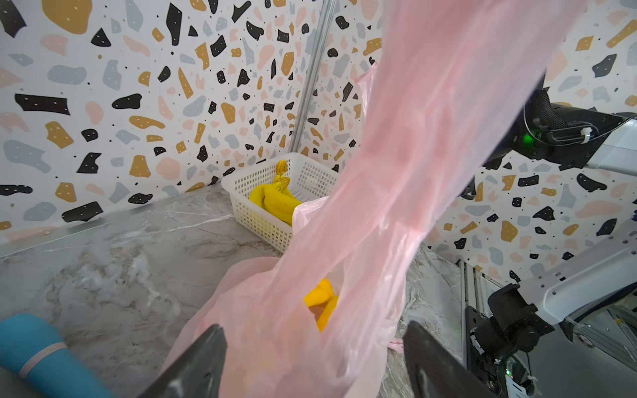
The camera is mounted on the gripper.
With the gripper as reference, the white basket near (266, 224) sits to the left.
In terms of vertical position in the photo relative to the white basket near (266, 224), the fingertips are further down.
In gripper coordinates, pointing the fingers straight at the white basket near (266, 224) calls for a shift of 10.5 cm to the left and 16.2 cm down.
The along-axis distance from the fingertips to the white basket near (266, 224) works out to 35.2 cm.
